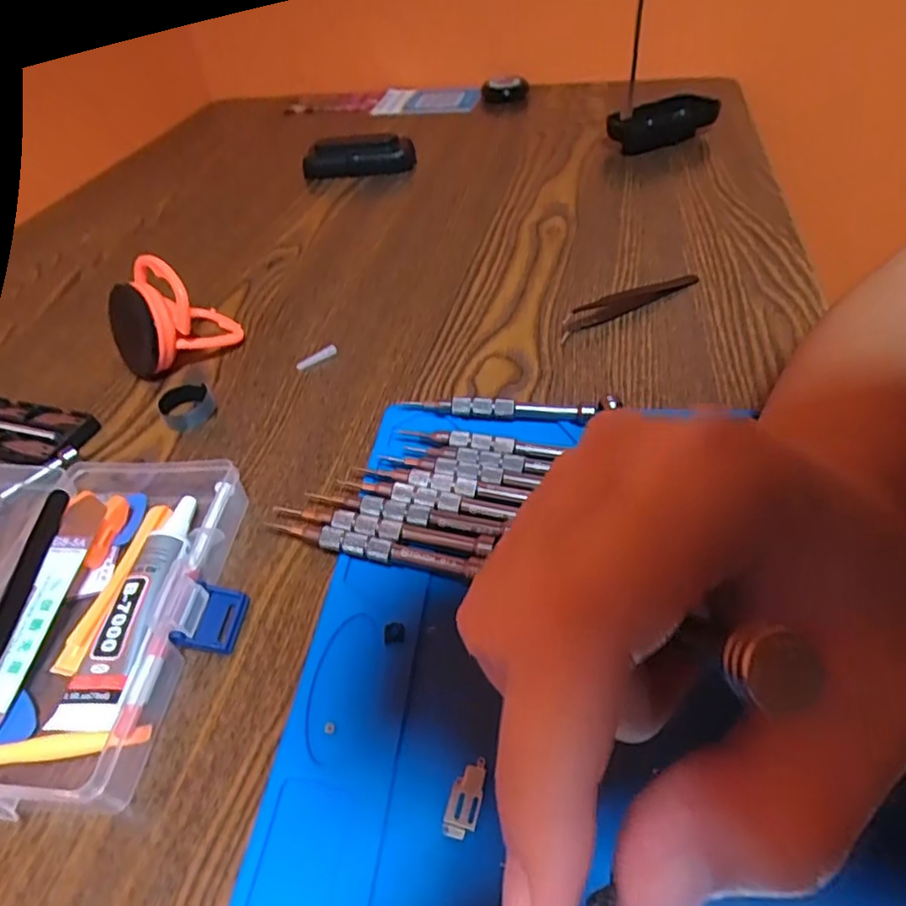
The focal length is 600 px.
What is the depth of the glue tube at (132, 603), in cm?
25.1
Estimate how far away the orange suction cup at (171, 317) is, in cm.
38.1
